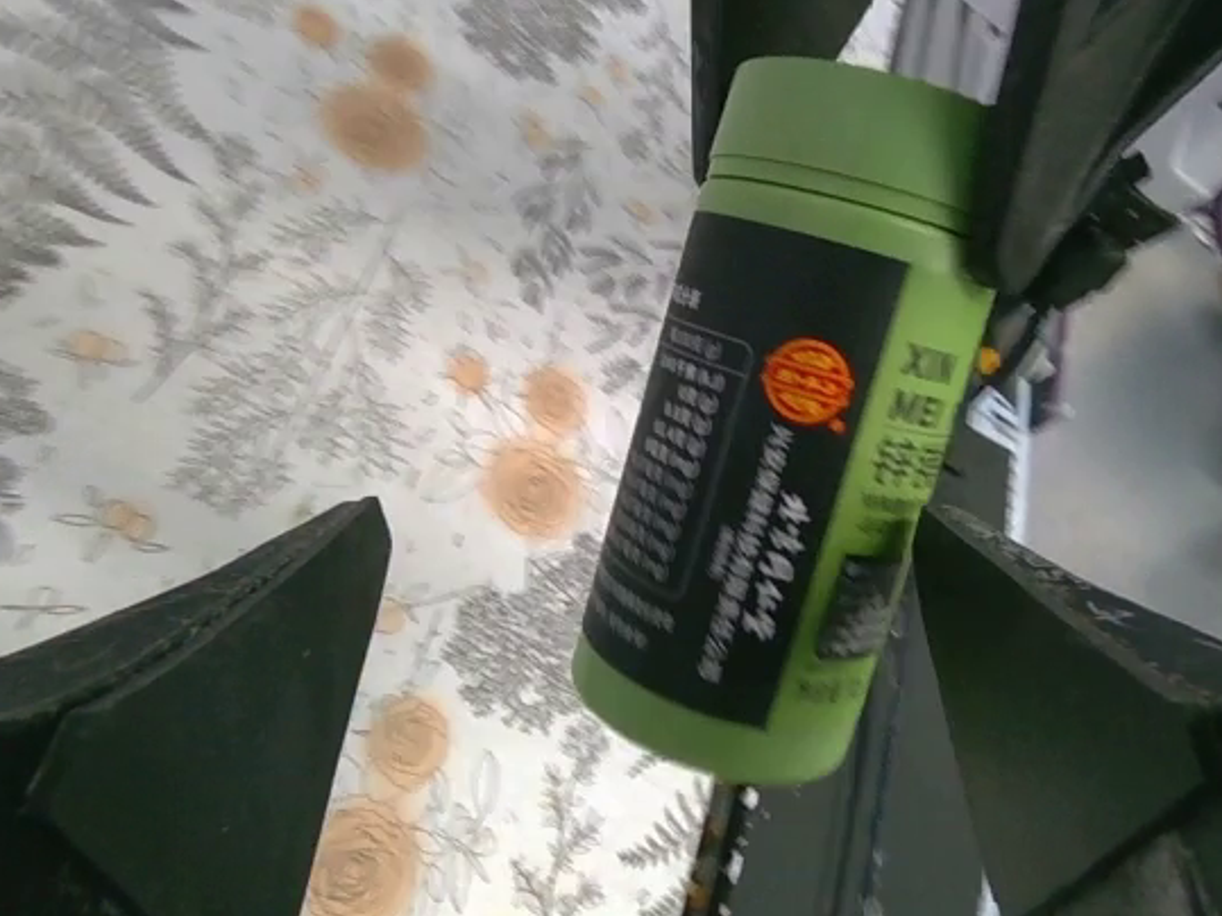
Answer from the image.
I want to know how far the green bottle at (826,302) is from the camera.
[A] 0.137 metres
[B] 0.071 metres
[A]
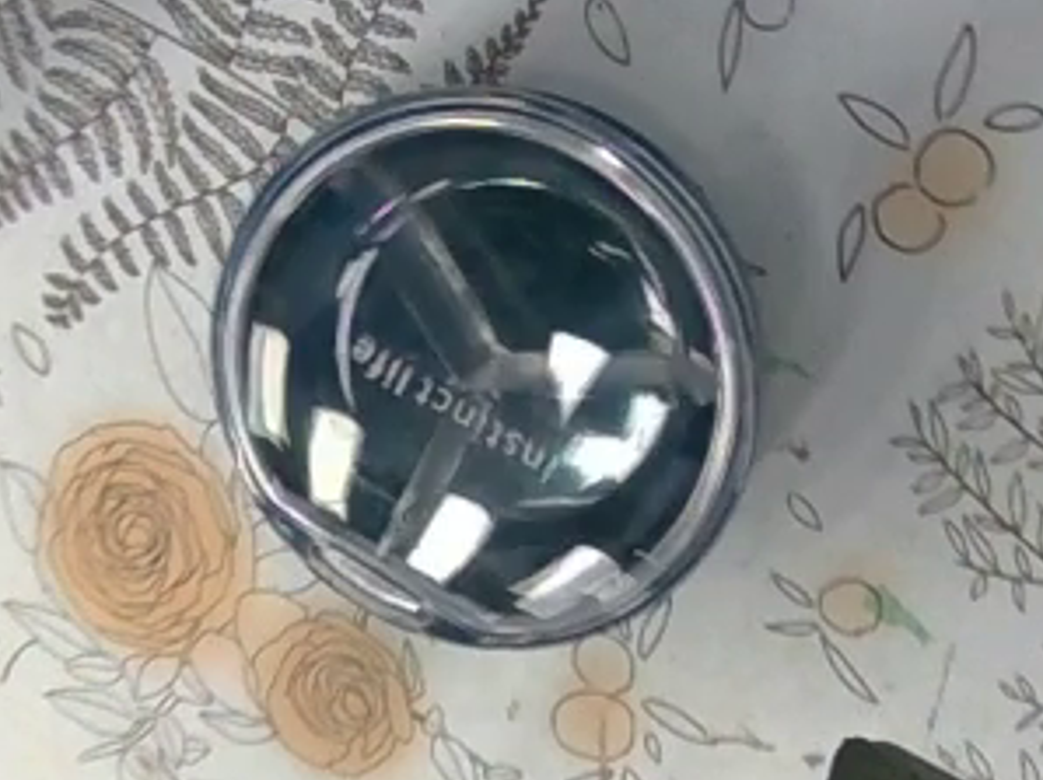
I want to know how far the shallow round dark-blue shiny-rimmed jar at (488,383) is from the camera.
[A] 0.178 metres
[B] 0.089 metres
[A]
